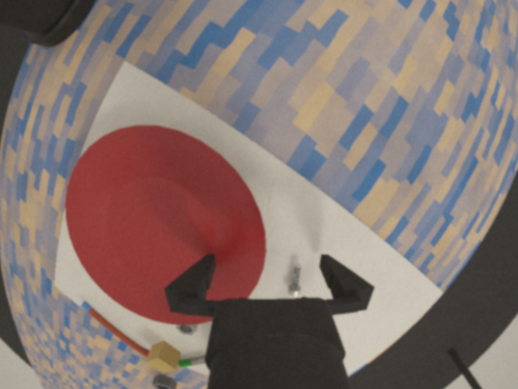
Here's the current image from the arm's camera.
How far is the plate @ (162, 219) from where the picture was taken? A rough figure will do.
16 cm.
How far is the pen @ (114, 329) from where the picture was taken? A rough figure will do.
20 cm.
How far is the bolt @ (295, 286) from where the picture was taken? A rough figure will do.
18 cm.
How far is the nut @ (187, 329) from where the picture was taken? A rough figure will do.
20 cm.
